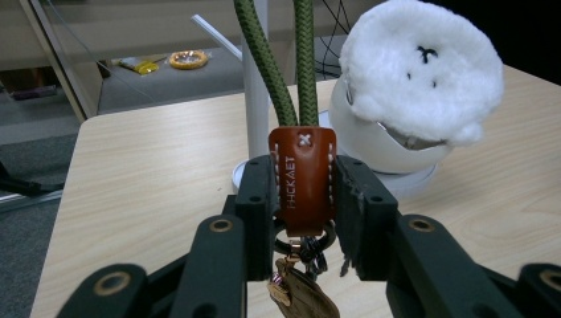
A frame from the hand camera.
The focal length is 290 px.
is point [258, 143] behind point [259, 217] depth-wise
Yes
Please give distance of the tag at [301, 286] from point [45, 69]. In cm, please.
207.2
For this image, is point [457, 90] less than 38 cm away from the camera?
Yes
